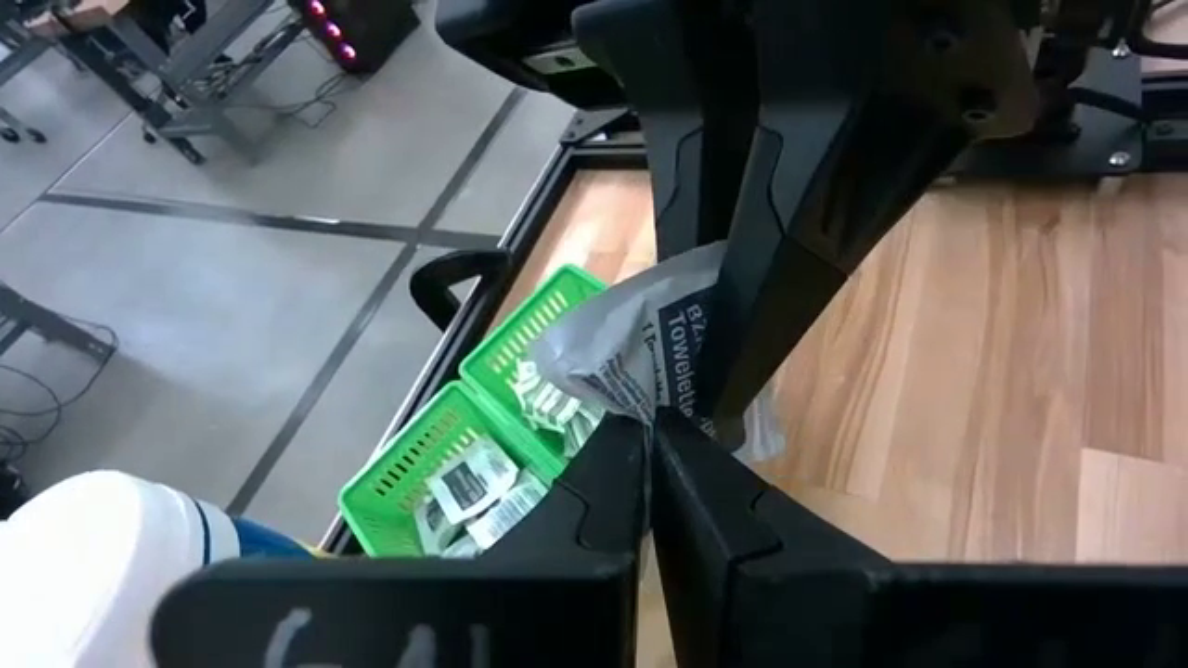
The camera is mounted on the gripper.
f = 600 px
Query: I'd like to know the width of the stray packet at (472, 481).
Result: 0.055 metres
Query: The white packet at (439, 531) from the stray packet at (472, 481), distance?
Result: 0.041 metres
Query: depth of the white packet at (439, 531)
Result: 0.405 metres
